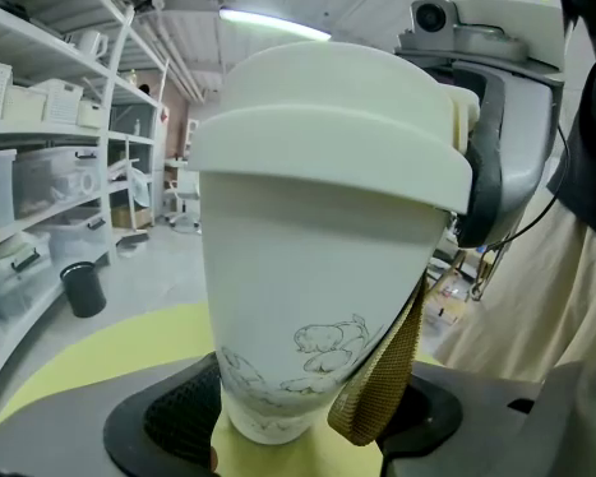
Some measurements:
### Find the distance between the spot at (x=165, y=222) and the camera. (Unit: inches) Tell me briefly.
The range from the camera to the spot at (x=165, y=222) is 89.5 inches.

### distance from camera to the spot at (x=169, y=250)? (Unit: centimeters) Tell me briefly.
The distance between the lens and the spot at (x=169, y=250) is 164.8 centimeters.

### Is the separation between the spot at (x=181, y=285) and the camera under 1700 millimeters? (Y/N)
Y

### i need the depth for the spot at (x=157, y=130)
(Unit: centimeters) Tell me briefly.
The spot at (x=157, y=130) lies at roughly 179.1 centimeters from the camera.

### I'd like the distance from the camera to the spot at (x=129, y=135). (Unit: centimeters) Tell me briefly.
The camera sees the spot at (x=129, y=135) at a depth of 123.3 centimeters.

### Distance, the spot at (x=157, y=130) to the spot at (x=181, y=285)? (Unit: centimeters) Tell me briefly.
From the spot at (x=157, y=130) to the spot at (x=181, y=285) it is 185.5 centimeters.

